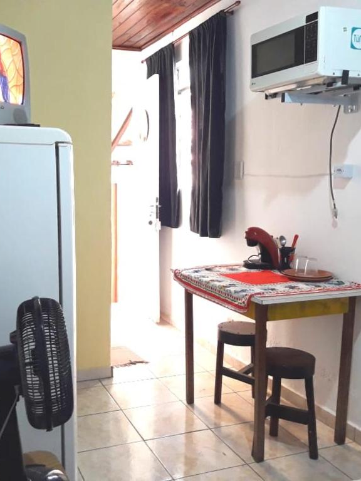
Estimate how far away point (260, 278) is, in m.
2.689
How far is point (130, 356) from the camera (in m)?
3.816
